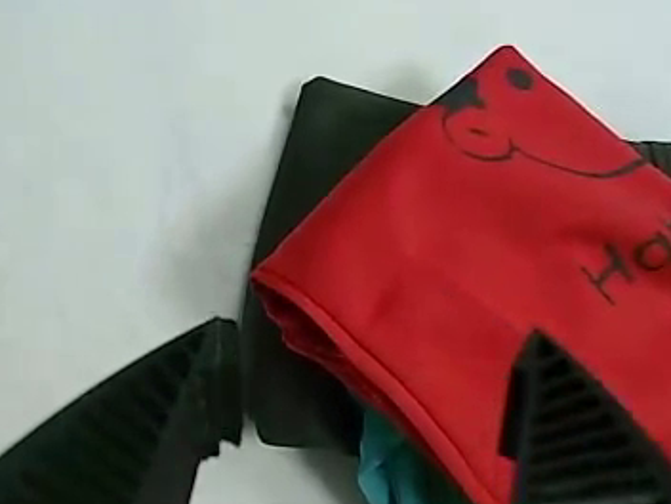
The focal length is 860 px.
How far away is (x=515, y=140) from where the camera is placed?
308mm

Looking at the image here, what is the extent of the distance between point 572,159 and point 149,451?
0.241 metres

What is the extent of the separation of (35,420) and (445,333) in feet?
0.513

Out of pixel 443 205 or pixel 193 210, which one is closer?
pixel 443 205

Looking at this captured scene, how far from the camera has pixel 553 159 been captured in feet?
1.010

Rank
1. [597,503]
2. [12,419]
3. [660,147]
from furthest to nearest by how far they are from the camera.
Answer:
[660,147] > [12,419] > [597,503]

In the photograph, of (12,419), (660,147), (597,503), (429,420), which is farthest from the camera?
(660,147)

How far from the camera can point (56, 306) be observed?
1.073 feet

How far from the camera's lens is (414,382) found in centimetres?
26.8

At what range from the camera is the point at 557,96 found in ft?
1.060

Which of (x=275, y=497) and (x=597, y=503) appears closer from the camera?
(x=597, y=503)

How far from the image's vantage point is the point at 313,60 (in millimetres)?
367

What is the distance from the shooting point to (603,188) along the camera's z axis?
306 mm

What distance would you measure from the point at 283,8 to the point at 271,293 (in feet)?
0.478

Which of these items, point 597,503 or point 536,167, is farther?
point 536,167

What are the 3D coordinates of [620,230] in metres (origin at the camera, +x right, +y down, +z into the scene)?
(0.097, -0.008, 0.299)

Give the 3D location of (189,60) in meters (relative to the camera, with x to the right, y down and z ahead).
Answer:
(-0.062, -0.081, 0.359)

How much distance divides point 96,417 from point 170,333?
0.746 feet

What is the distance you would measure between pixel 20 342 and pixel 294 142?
0.435 ft

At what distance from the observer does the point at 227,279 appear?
0.340m

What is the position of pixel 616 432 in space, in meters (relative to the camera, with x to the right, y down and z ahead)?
(0.034, 0.022, 0.109)

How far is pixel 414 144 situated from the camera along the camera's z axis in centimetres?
29.7

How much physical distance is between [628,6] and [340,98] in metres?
0.146
